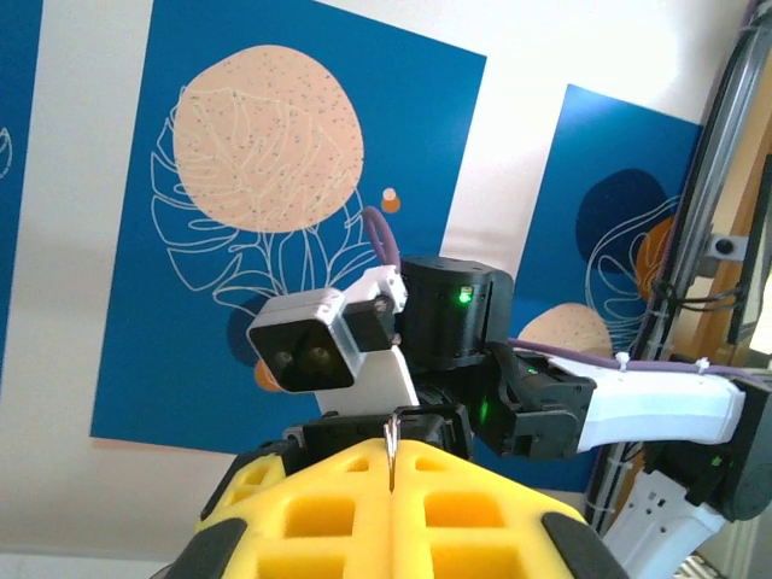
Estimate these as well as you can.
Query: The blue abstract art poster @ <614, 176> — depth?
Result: About 70.1 centimeters.
